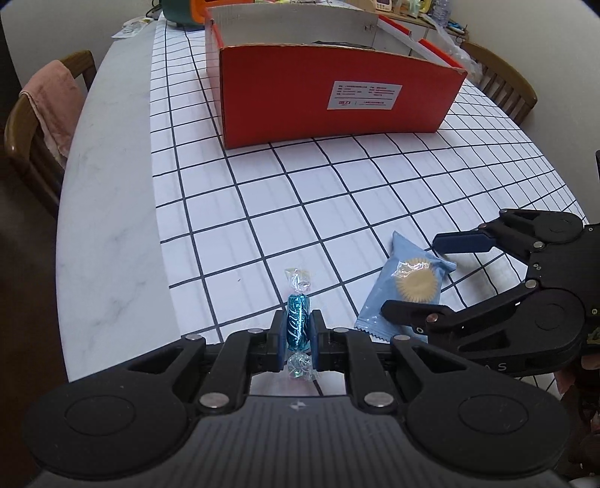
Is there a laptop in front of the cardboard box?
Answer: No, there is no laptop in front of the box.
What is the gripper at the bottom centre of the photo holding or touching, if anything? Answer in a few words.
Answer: A shiny blue twist-wrapped candy
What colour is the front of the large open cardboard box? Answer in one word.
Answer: Red
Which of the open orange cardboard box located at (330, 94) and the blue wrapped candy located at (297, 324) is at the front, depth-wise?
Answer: the blue wrapped candy
